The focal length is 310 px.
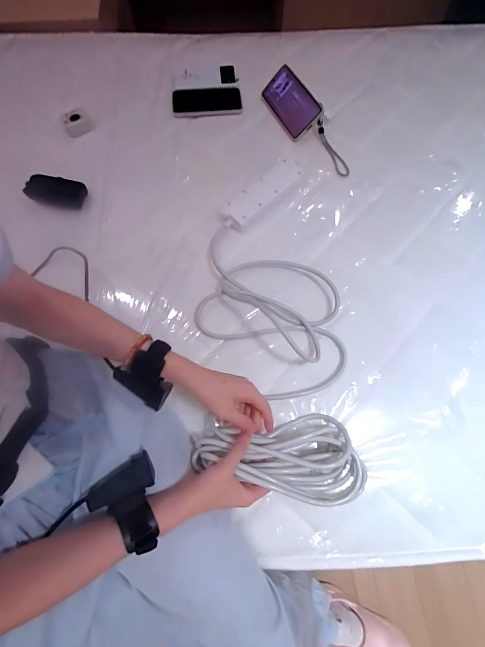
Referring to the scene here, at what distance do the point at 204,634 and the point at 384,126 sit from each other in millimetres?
936

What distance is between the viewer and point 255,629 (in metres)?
0.364

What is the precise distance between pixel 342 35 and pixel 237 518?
118.0 centimetres

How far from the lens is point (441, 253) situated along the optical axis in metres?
0.580

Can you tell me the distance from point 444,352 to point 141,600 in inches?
21.99

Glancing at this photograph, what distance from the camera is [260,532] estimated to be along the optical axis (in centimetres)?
43.1

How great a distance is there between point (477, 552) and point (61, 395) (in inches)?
23.25

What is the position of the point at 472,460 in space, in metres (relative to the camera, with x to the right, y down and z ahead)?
(0.334, 0.198, 0.447)

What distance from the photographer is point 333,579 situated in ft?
2.663

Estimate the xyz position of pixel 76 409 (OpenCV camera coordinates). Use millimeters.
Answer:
(-200, 103, 371)

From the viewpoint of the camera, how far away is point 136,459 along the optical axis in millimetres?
368

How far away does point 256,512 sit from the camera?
0.437 metres

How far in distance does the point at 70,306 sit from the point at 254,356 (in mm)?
263

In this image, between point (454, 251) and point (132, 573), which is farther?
point (454, 251)

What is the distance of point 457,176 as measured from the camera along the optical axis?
62.1 centimetres

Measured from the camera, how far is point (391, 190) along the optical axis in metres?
0.624

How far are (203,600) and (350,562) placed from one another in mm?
200

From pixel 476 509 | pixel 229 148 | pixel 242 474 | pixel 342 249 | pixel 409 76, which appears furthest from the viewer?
pixel 409 76

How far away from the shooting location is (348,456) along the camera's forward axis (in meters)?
0.411

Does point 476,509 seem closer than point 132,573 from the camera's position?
No

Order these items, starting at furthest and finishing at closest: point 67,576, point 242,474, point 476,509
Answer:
point 476,509, point 242,474, point 67,576

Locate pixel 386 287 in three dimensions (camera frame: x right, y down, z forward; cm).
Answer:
(25.8, -6.4, 55.2)
